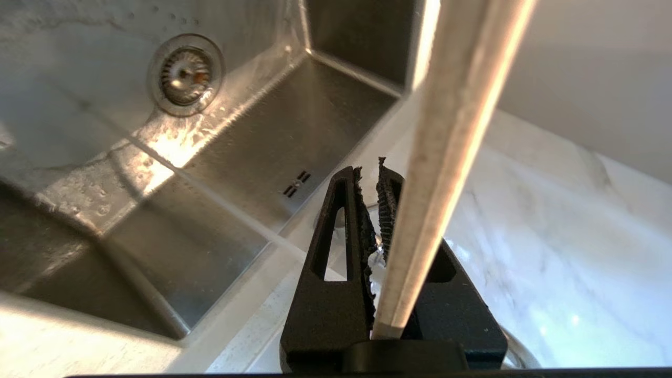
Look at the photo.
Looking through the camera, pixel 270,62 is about 57 cm away.
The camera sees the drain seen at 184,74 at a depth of 46 cm.
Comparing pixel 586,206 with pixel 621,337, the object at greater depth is pixel 586,206.
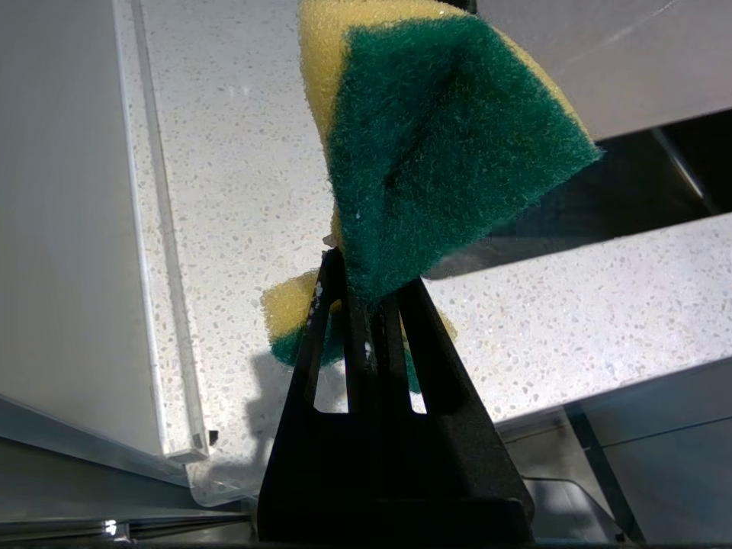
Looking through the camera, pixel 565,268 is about 36 cm away.
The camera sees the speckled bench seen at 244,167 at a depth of 37 cm.
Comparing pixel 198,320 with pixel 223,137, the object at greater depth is pixel 223,137.
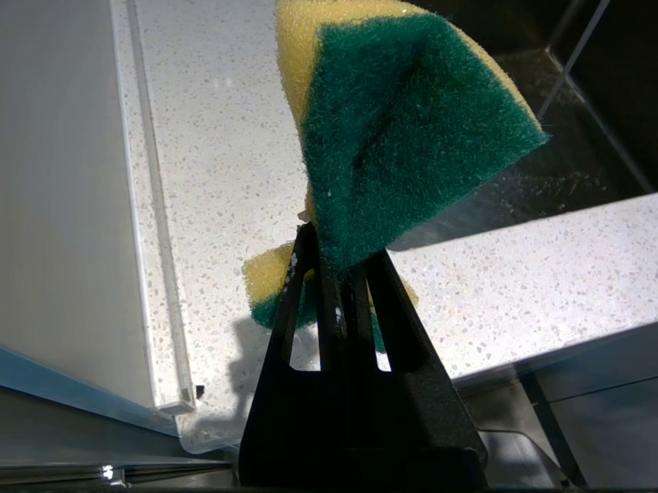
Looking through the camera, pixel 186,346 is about 30 cm away.
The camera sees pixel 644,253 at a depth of 36 cm.
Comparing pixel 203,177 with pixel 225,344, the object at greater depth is pixel 203,177.
